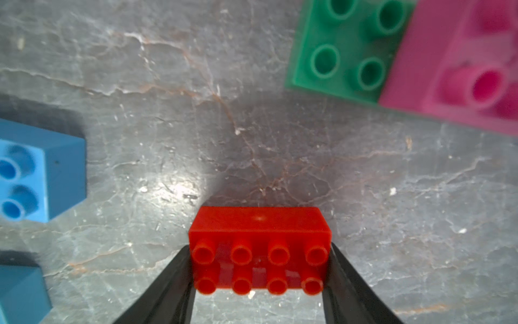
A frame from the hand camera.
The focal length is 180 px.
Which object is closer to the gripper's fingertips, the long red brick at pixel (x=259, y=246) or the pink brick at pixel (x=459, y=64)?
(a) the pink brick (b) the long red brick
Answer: (b)
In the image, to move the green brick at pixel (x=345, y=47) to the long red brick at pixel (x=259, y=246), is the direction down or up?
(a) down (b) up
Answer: (a)
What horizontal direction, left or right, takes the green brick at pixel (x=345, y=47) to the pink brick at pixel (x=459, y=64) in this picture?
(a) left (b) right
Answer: (b)
